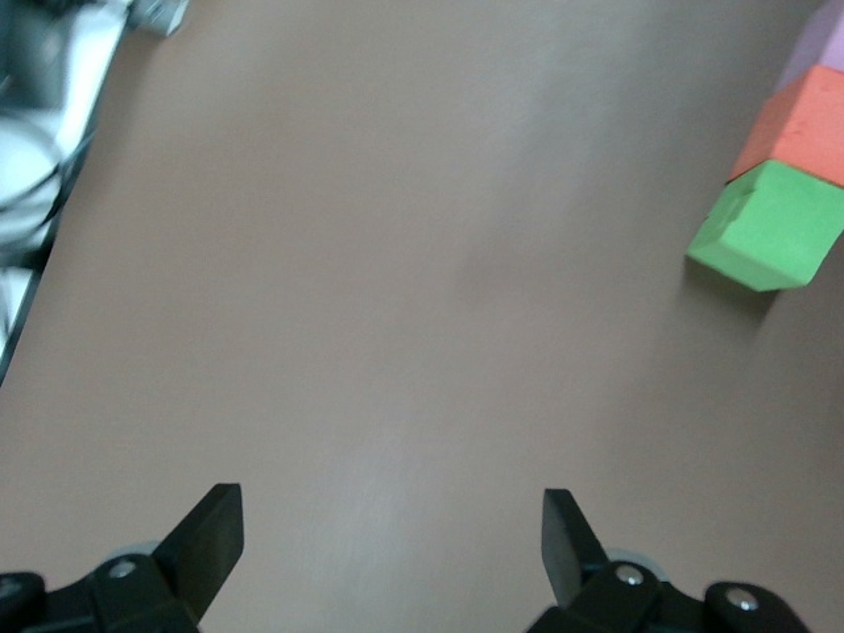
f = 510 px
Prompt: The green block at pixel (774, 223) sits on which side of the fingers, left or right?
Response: right

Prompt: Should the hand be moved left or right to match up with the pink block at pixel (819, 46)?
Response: right

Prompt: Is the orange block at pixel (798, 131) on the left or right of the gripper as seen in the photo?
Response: right

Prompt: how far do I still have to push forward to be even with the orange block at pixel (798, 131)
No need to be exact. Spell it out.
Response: seventeen centimetres

